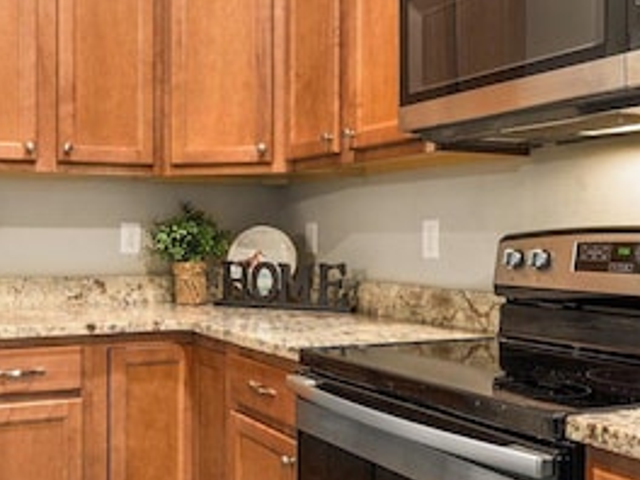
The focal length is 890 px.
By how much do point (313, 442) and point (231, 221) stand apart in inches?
64.3

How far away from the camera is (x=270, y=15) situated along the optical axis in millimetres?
2840

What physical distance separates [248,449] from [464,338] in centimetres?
63

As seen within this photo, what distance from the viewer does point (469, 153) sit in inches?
89.9

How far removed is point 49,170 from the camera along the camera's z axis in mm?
2802

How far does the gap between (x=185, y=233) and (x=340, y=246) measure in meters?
0.55

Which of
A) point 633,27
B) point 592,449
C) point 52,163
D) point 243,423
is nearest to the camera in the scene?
point 592,449

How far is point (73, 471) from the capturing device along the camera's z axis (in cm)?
253

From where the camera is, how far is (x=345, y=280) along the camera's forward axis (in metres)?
2.98

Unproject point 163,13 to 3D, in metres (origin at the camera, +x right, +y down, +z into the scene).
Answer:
(-0.53, -0.76, 2.95)

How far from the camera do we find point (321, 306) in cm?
288

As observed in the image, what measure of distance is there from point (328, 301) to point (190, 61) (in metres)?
0.92

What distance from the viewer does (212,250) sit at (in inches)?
125

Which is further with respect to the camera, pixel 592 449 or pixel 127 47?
pixel 127 47

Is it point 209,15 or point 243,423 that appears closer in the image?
point 243,423

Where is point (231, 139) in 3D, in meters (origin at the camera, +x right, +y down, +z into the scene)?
(-0.29, -0.33, 2.90)

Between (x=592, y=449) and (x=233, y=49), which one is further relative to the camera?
(x=233, y=49)

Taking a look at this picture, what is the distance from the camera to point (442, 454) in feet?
4.89

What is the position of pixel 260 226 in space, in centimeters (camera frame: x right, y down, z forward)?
(-23, -5, 338)

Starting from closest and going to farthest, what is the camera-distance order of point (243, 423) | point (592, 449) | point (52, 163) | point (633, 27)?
point (592, 449) → point (633, 27) → point (243, 423) → point (52, 163)

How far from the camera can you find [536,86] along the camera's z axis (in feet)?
5.67

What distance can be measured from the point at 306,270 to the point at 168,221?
0.54 meters

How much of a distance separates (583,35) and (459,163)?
91cm
